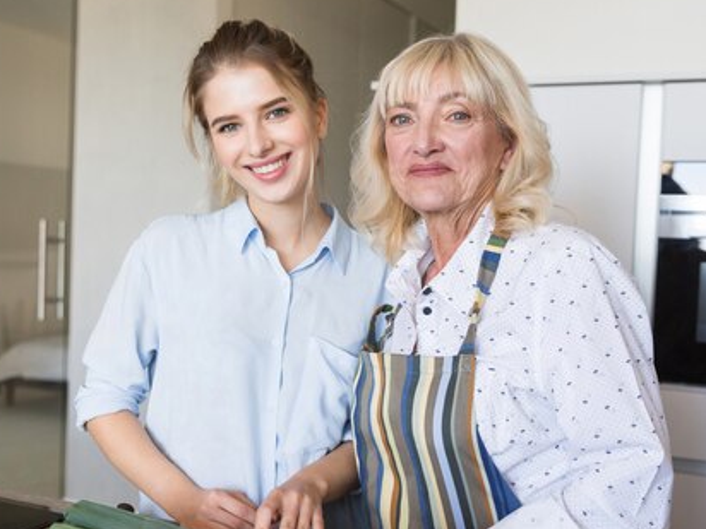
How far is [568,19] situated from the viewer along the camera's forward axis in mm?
2668

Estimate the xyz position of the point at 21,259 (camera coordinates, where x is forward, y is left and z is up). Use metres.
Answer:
(3.67, 1.31, 0.02)

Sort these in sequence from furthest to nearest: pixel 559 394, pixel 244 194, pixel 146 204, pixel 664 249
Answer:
pixel 146 204 → pixel 664 249 → pixel 244 194 → pixel 559 394

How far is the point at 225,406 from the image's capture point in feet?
4.33

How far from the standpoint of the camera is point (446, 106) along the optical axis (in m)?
1.28

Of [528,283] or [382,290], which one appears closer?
[528,283]

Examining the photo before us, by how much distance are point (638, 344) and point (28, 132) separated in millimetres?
3077

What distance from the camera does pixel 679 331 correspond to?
2.43 meters

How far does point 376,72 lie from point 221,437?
3665 millimetres

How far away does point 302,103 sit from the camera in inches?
54.4

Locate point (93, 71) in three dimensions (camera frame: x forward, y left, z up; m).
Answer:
(3.72, 1.03, 0.77)

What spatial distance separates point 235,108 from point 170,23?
235 centimetres

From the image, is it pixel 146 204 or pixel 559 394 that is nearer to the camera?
pixel 559 394

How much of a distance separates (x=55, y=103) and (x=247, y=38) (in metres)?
2.58

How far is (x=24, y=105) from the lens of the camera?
3.64 metres

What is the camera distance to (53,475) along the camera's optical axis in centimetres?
382

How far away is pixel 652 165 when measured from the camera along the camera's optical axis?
244 cm

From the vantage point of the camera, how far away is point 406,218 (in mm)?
1447

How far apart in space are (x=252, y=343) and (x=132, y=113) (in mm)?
2503

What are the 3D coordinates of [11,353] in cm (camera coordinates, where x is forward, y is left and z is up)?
(367, 135, -35)

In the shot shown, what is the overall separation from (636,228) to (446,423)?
1510 mm

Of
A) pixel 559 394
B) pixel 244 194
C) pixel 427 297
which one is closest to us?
pixel 559 394
